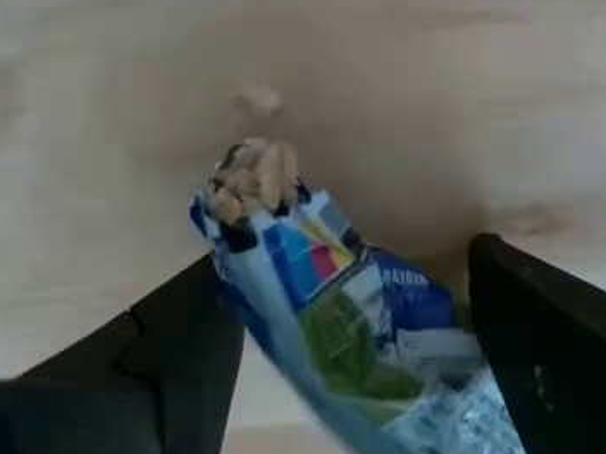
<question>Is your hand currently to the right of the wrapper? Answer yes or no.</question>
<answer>yes</answer>
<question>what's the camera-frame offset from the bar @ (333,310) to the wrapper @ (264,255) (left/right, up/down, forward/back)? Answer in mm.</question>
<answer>left 10mm, then up 9mm, then back 3mm</answer>
